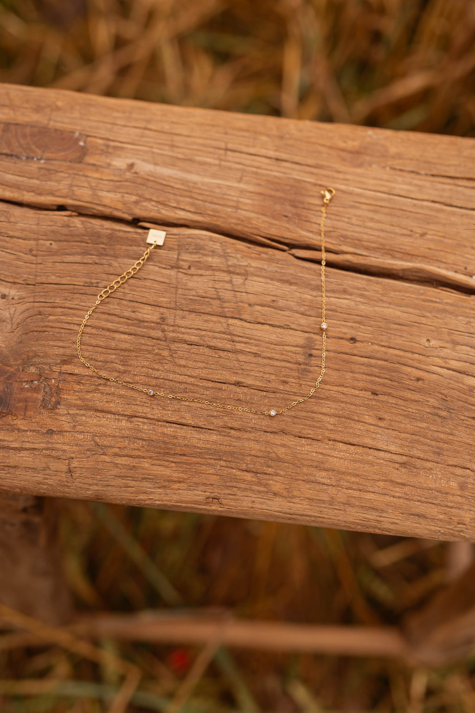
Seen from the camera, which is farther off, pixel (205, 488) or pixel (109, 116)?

pixel (109, 116)

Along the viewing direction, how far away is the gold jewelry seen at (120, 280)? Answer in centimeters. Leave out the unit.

26.6

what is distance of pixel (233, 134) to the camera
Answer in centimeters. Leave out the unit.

28.7

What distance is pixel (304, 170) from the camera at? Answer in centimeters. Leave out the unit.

28.5

